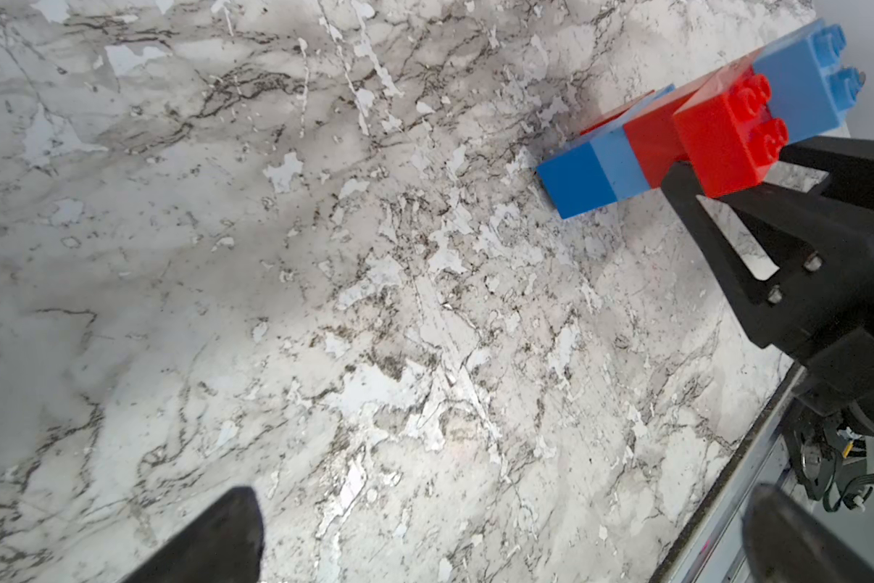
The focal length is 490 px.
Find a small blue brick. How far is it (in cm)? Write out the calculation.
Location: (799, 64)
Opposite edges: (791, 33), (829, 129)
Apparent size = sqrt((829 - 791)^2 + (129 - 33)^2) = 103 px
True size: about 3.4 cm
Depth = focal length * true size / apparent size = 490 * 3.4 / 103 = 16.2 cm
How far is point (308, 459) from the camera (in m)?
0.19
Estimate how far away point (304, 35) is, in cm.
20.7
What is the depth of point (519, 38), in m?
0.28
